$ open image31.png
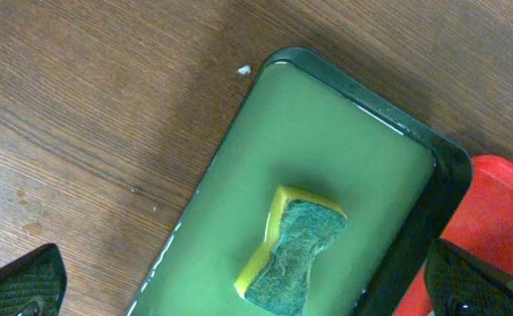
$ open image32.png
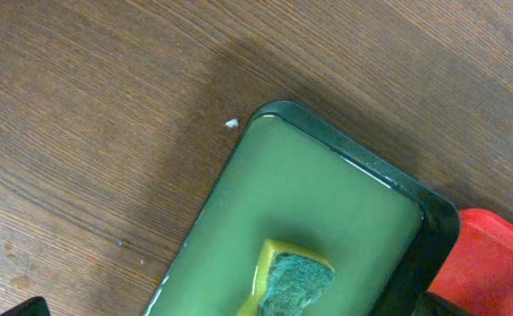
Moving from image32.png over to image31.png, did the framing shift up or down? Down
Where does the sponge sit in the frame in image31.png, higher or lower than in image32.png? Higher
